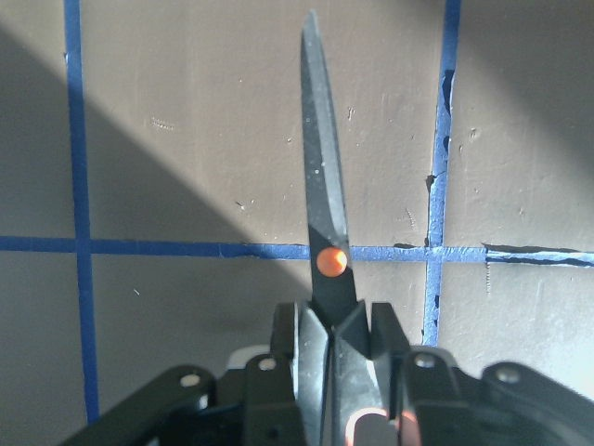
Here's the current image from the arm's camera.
Prompt: what depth is the spot at (456, 119) at
Give it in millimeters. Reply in plain English.
Response: It's about 281 mm away.

Prompt: How far does the camera sit from the spot at (362, 136), in millimeters? Reply in plain English.
Response: The depth is 282 mm.

Prompt: How far is the spot at (268, 190) from where the picture was taken, in millimeters? Reply in plain English.
Response: It's 287 mm away.

Prompt: Am I right that the spot at (547, 380) is closer to the camera than the spot at (572, 70), or not? Return a boolean.
Response: True

Prompt: How far does the camera sit from the spot at (337, 120), in millimeters? Reply in plain English.
Response: 281 mm, roughly.

